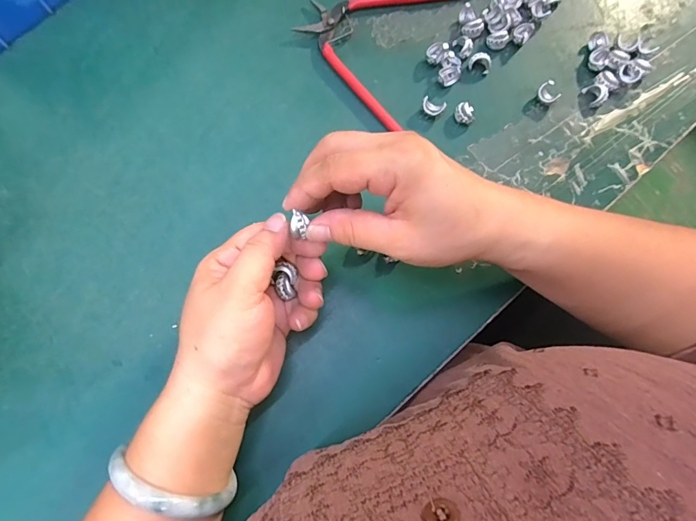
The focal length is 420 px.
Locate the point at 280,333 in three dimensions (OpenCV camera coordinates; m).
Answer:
(-0.043, 0.046, 0.266)

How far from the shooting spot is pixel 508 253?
23.1cm

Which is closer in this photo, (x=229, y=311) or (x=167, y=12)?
(x=229, y=311)

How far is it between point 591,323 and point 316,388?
0.188 m

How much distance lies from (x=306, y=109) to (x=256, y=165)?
6.3 cm

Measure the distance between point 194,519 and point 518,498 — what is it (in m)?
0.150

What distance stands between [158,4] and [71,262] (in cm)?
23.4

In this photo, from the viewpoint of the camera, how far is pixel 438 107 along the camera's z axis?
33.3cm

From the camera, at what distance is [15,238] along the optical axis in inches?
11.92

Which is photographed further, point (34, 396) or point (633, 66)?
point (633, 66)

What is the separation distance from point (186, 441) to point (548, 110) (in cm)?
34.9

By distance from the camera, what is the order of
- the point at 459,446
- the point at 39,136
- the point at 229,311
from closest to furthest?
the point at 459,446
the point at 229,311
the point at 39,136

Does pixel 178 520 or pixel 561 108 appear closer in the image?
pixel 178 520

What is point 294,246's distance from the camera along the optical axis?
0.254 meters

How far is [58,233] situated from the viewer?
0.999ft

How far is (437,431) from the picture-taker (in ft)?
0.654

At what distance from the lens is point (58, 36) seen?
344 millimetres

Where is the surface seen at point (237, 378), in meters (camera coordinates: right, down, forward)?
(-0.057, 0.061, 0.217)

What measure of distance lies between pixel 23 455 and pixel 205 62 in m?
0.313

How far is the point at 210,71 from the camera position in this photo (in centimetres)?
34.0

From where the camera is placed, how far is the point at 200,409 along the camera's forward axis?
21.1 centimetres

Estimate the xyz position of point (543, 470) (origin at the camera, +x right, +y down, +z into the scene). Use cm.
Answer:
(7.4, 8.0, 16.6)

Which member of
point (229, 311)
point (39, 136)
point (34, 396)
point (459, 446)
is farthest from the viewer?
point (39, 136)
